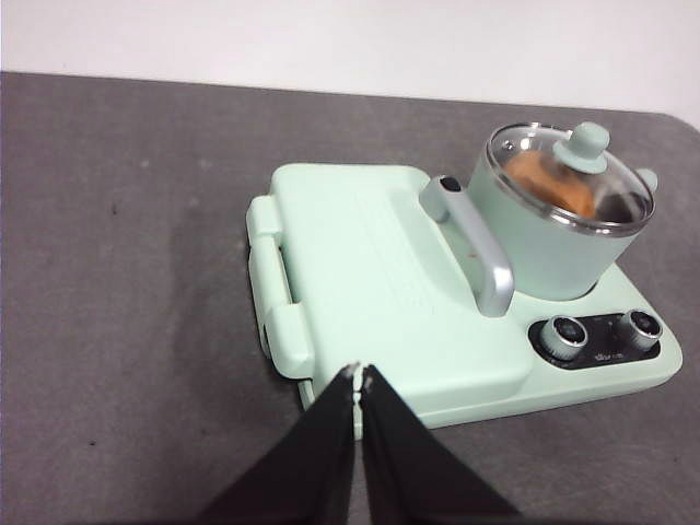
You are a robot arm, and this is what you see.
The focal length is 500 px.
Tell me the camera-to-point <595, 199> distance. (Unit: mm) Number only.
449
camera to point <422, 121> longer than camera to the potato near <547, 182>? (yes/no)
yes
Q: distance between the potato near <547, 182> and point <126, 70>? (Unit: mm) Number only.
563
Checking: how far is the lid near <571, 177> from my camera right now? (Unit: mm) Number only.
442
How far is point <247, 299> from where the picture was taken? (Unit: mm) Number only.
461
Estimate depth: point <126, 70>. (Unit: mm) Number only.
672
